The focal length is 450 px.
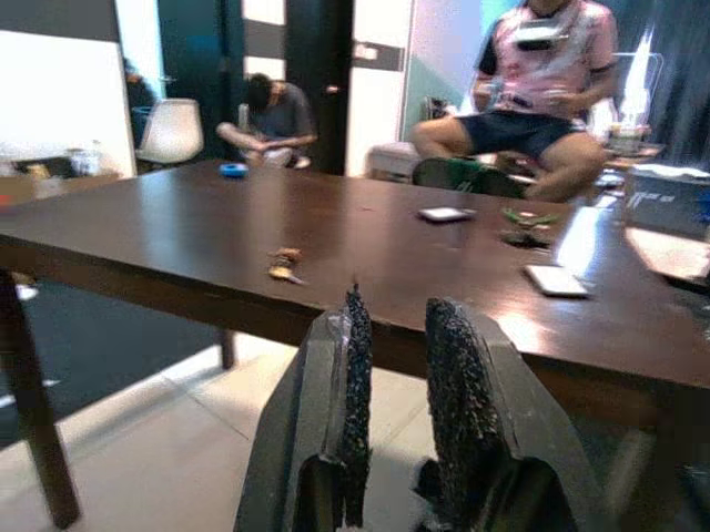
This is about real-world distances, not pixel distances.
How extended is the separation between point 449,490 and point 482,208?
2.941 ft

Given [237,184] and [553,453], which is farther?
[237,184]

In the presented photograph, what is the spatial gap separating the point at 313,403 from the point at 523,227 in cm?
80.9

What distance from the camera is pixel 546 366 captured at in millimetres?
398

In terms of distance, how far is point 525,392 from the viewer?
0.249ft

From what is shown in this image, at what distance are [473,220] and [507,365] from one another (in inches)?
31.67

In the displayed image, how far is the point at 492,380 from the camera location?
0.251 feet

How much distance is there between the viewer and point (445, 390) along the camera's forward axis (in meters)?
0.092

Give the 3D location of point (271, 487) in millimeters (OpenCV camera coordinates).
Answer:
(-12, 33, 64)

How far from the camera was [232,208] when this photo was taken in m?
0.853

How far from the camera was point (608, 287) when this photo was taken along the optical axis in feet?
1.808

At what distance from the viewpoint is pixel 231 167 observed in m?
1.045

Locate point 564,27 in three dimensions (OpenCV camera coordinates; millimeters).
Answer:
(725, -803, 1537)

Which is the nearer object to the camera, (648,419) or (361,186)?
(648,419)

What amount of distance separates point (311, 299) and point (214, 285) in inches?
4.53

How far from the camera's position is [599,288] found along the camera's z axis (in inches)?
21.47

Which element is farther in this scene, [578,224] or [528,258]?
[578,224]
